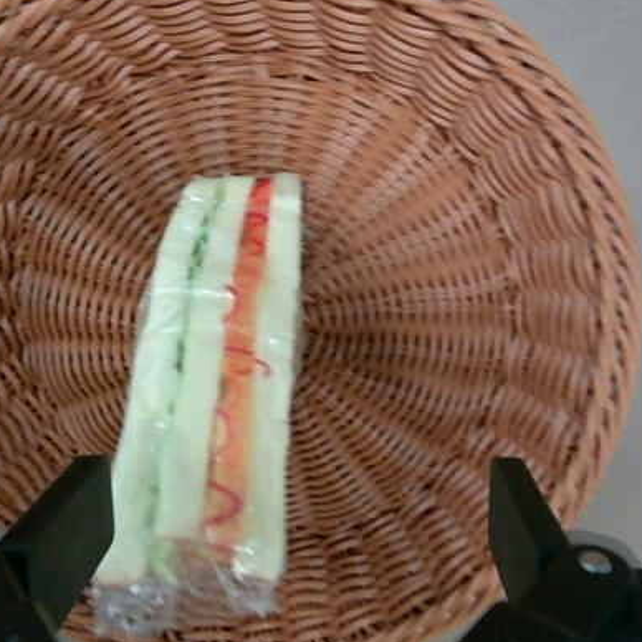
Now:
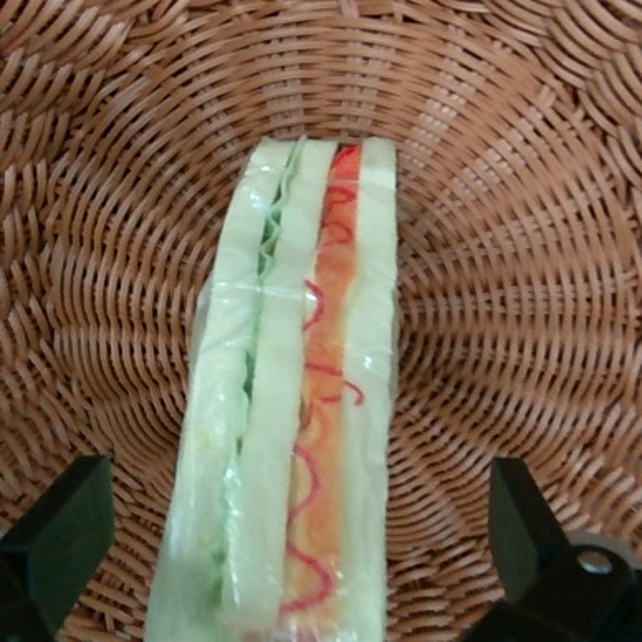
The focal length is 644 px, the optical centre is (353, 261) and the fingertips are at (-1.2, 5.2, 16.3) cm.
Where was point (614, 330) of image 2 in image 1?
[493, 323]
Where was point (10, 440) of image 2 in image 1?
out of view
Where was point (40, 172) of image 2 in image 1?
[10, 210]
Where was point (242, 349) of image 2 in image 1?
[174, 338]
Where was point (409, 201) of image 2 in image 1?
[316, 223]
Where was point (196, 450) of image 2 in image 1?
[136, 411]
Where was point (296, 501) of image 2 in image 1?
[215, 446]
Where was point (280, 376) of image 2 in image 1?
[204, 356]
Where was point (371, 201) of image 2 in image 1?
[280, 221]
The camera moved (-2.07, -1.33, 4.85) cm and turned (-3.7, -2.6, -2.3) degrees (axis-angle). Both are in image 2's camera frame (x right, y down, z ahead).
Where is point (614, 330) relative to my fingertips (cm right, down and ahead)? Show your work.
Same point in image 1: (493, 323)
Lens distortion: small
Corrected for the turn = (493, 323) rotated by (3.7, 2.6, 2.3) degrees = (521, 288)
Parallax in x = 521 - 614 = -93 px
Pixels from centre = 521 - 353 = 168 px
Depth = (focal length · move right - pixels from centre · move ahead) / parallax = (644 · (-2.07) - 168 · 4.85) / (-93) = (-1333.08 - 814.8) / (-93) = -2147.88 / (-93) = 23.1 cm
Right of the camera = (x - centre x) · depth / focal length = (614 - 353) · 23.1 / 644 = 9.4 cm
Down from the camera = (y - centre y) · depth / focal length = (330 - 261) · 23.1 / 644 = 2.5 cm
From the fingertips = (right, down, depth) - fingertips = (9.4, 2.5, 23.1) - (-1.2, 5.2, 16.3) = (10.6, -2.7, 6.8) cm
Between the fingers? no
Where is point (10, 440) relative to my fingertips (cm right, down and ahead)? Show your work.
Same point in image 1: out of view, so can't triangulate
Estimated depth ≈ 22.9 cm
Right of the camera = (x - centre x) · depth / focal length = (10 - 353) · 22.9 / 644 = -12.2 cm
Down from the camera = (y - centre y) · depth / focal length = (440 - 261) · 22.9 / 644 = 6.4 cm
From the fingertips = (right, down, depth) - fingertips = (-12.2, 6.4, 22.9) - (-1.2, 5.2, 16.3) = (-11.0, 1.2, 6.6) cm
Between the fingers? no
